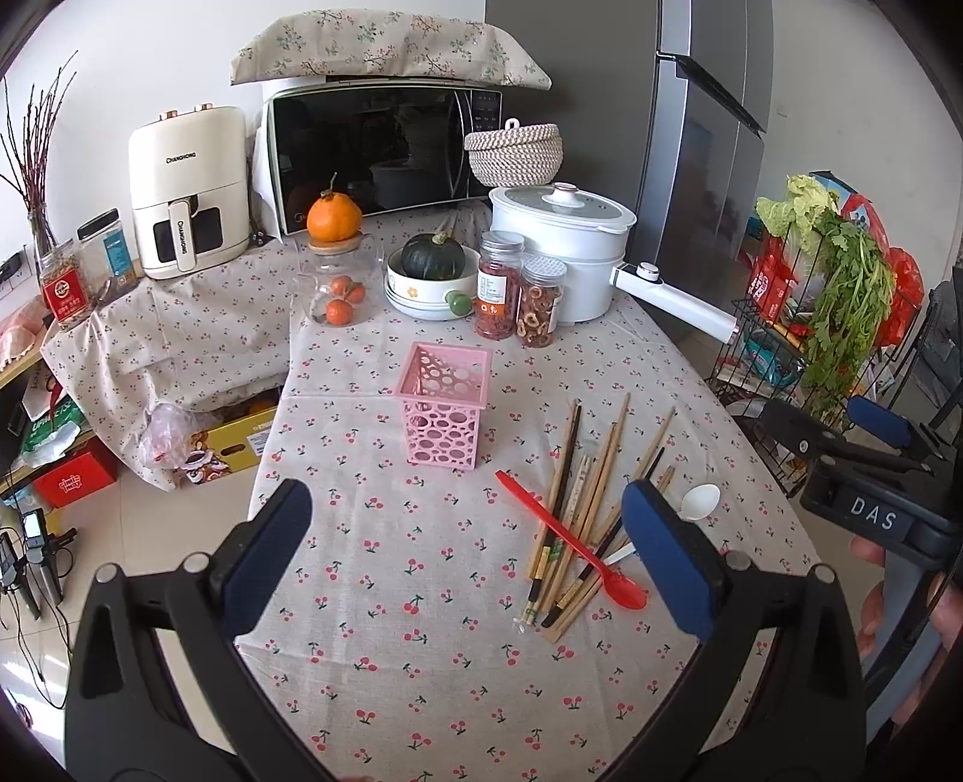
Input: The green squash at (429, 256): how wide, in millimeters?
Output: Roughly 98 millimeters.
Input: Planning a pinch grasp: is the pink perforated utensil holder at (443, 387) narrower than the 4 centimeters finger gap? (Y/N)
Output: N
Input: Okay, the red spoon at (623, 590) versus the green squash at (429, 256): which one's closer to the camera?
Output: It's the red spoon.
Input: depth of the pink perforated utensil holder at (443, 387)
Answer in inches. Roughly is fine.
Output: It's roughly 15 inches from the lens.
